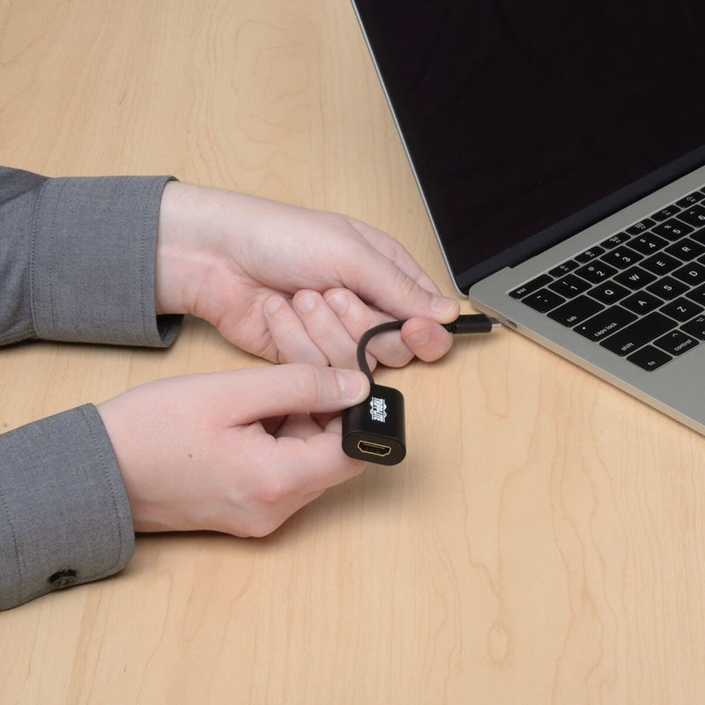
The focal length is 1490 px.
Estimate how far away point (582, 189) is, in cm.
91.2
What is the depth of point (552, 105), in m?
0.902
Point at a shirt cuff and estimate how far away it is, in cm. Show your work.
Pixel: (99, 261)
Endpoints: (93, 178), (104, 342)
Size in pixels = √((104 - 93)² + (342 - 178)²) = 164 px
True size ≈ 9.7 cm
Depth = focal length · true size / size in pixels = 1490 · 9.7 / 164 = 88.1 cm
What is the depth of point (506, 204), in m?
0.897
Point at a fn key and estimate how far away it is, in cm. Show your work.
Pixel: (649, 358)
Endpoints: (627, 358), (671, 358)
Size in pixels = 671 - 627 = 44 px
True size ≈ 2.5 cm
Depth = focal length · true size / size in pixels = 1490 · 2.5 / 44 = 84.7 cm
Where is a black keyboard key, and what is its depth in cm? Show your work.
Pixel: (639, 333)
Endpoints: (607, 349), (671, 319)
Size in pixels = √((671 - 607)² + (349 - 319)²) = 71 px
True size ≈ 4.0 cm
Depth = focal length · true size / size in pixels = 1490 · 4.0 / 71 = 83.9 cm
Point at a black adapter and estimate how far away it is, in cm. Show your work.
Pixel: (387, 402)
Endpoints: (350, 456), (461, 315)
Size in pixels = √((461 - 350)² + (456 - 315)²) = 179 px
True size ≈ 9.1 cm
Depth = focal length · true size / size in pixels = 1490 · 9.1 / 179 = 75.7 cm
